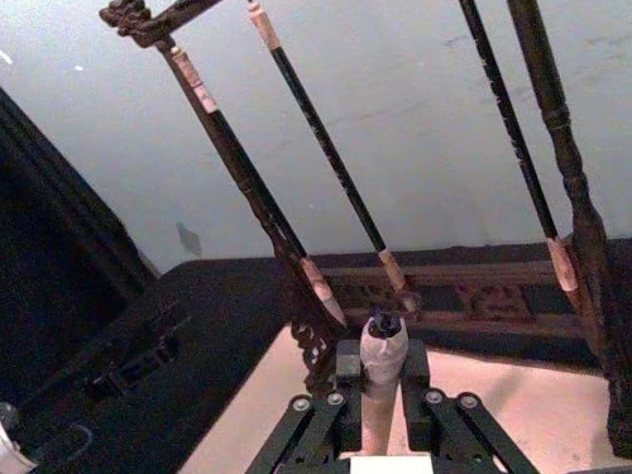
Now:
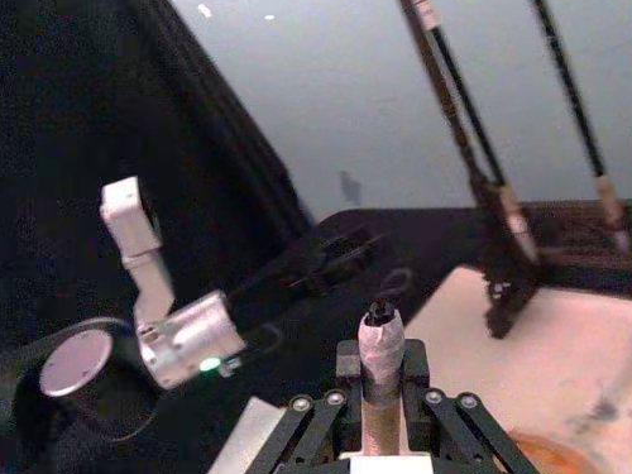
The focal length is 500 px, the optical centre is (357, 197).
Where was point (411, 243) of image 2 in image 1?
[247, 298]
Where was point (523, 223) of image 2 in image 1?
[327, 290]
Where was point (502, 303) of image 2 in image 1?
[320, 367]
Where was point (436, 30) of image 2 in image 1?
[216, 114]
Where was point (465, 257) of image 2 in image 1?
[296, 312]
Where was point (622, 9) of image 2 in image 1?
[406, 78]
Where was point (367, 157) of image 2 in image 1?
[201, 209]
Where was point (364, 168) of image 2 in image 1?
[200, 220]
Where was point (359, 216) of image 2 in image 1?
[201, 269]
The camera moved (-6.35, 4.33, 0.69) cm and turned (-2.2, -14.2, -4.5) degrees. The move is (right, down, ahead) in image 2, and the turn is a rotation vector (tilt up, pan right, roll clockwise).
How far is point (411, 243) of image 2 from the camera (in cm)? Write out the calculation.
In image 1: (247, 298)
Lens distortion: small
With the camera's turn undone = (247, 298) rotated by (2.2, 14.2, 4.5) degrees = (366, 272)
Shift in x = 366 - 411 = -45 px
Pixels from centre = 366 - 357 = 9 px
Depth = (focal length · move right - pixels from centre · move ahead) / shift = (500 · (-6.35) - 9 · 0.69) / (-45) = (-3175 - 6.21) / (-45) = -3181.21 / (-45) = 70.7 cm
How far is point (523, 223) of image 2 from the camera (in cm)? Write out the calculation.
In image 1: (327, 290)
Lens distortion: small
With the camera's turn undone = (327, 290) rotated by (2.2, 14.2, 4.5) degrees = (445, 274)
Shift in x = 445 - 523 = -78 px
Pixels from centre = 445 - 357 = 88 px
Depth = (focal length · move right - pixels from centre · move ahead) / shift = (500 · (-6.35) - 88 · 0.69) / (-78) = (-3175 - 60.72) / (-78) = -3235.72 / (-78) = 41.5 cm
